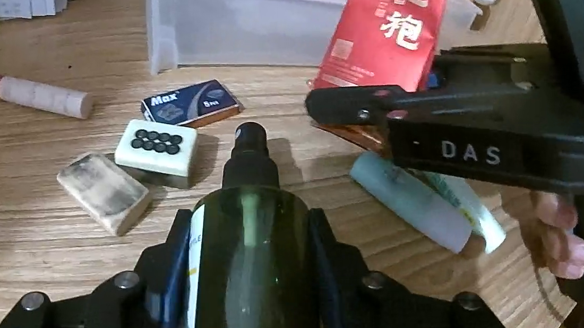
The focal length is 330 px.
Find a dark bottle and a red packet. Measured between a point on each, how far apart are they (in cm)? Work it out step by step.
Dark bottle: at (252, 287), depth ≈ 7.9 cm
Red packet: at (385, 36), depth ≈ 15.3 cm
Difference across the image ≈ 11.4 cm
Depth difference = 15.3 - 7.9 = 7.4 cm
Straight-line distance = sqrt(difference across the image^2 + depth difference^2) = sqrt(11.4^2 + 7.4^2) = 13.6 cm
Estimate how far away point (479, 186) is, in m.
0.171
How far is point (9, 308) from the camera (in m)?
0.090
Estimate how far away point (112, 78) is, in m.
0.195
